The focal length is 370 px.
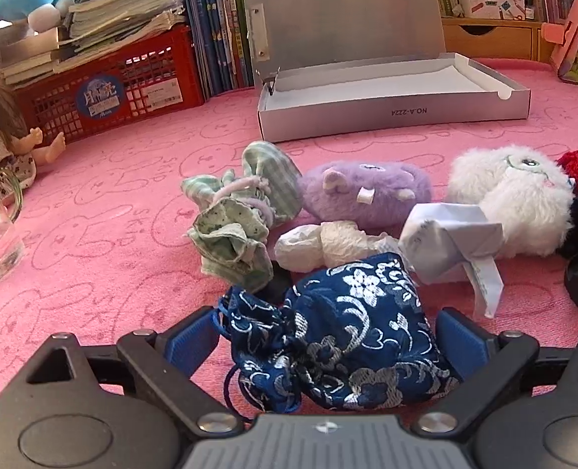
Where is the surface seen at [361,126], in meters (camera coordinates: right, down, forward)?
(0.070, -0.107, 0.352)

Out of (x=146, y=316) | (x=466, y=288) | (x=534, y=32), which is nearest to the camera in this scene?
(x=466, y=288)

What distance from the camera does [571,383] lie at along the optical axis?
0.06m

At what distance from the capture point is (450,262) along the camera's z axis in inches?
6.22

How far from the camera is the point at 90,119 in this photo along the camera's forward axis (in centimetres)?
59.3

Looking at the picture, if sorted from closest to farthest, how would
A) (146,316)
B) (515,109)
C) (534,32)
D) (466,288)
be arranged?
(466,288) → (146,316) → (515,109) → (534,32)

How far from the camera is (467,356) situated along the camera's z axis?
0.10m

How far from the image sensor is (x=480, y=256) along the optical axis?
0.15m

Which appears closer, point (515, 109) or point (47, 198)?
point (515, 109)

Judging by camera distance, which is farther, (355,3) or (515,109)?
(355,3)

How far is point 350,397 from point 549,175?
0.550ft

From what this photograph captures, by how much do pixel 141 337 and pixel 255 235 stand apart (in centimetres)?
9.8

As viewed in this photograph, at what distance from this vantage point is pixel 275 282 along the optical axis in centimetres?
19.6

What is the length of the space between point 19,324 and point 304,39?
54.0 centimetres

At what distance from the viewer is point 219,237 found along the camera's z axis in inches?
7.08

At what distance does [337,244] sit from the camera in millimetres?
185

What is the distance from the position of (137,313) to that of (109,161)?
311 mm

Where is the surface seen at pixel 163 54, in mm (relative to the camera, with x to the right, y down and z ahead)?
(-214, -293, 539)

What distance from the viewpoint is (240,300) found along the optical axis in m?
0.13

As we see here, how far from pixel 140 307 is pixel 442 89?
1.421 feet

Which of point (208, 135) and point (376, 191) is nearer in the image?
point (376, 191)

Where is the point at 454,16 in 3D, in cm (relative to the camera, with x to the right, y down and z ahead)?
(30.0, -41.2, 56.0)

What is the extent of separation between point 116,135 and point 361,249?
51.8cm
